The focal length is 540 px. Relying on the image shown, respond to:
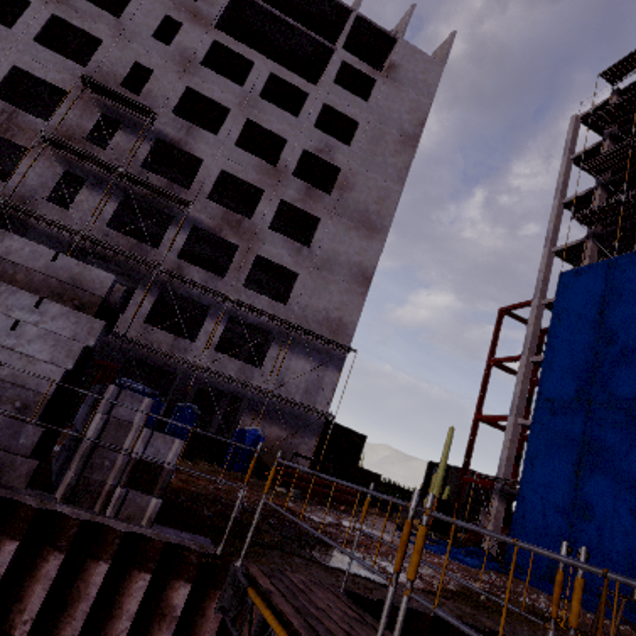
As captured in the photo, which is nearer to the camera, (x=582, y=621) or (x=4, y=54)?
(x=582, y=621)

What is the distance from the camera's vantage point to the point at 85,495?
24.8 feet

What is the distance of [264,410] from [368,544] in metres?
14.5

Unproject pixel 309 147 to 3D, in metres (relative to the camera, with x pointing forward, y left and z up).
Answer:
(35.05, 0.47, 11.45)

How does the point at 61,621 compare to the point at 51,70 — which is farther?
the point at 51,70

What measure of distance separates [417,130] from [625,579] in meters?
39.3

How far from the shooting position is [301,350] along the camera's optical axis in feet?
109

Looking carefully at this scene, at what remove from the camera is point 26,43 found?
30.3m

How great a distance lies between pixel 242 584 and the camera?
6.94m

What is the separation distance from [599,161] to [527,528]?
22112mm

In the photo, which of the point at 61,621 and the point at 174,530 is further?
the point at 174,530

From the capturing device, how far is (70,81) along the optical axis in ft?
101

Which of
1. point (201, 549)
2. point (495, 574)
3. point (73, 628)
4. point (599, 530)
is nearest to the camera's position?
point (73, 628)

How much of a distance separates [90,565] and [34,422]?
1.83 metres

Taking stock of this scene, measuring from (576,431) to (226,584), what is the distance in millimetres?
22625

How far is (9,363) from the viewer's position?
760 cm

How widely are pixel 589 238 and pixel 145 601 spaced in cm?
3234

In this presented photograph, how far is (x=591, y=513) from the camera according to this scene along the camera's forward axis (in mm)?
23078

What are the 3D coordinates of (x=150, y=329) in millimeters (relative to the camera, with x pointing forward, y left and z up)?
(30426, 8739, -401)

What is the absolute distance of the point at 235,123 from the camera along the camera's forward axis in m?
33.6

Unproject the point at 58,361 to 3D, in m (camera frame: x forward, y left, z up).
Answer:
(7.76, 3.40, -0.51)

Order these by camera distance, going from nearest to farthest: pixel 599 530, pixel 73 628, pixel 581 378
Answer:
1. pixel 73 628
2. pixel 599 530
3. pixel 581 378

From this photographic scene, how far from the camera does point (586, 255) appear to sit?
31.6 metres
